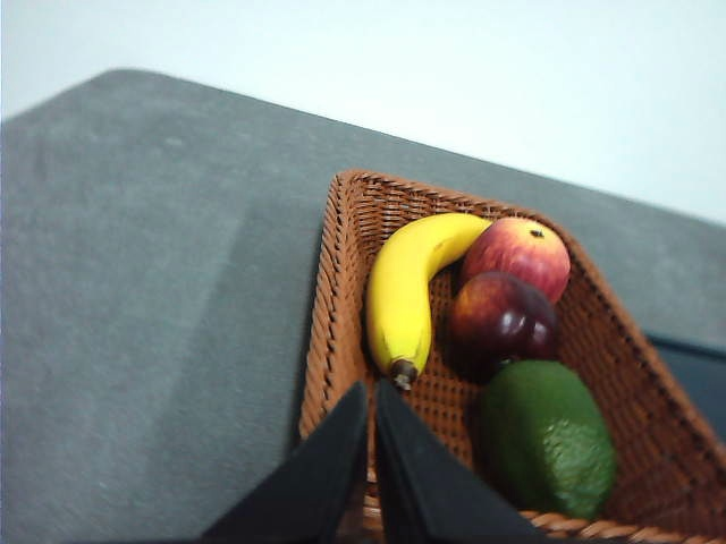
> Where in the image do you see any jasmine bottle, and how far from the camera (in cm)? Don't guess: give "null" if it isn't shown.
null
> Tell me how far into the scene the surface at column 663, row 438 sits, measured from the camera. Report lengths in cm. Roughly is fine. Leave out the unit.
26
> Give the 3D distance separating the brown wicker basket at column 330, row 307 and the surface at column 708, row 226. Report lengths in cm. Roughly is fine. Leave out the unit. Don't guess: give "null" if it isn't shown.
75
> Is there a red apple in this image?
Yes
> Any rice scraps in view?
No
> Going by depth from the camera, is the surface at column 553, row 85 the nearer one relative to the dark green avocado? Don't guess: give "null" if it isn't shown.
No
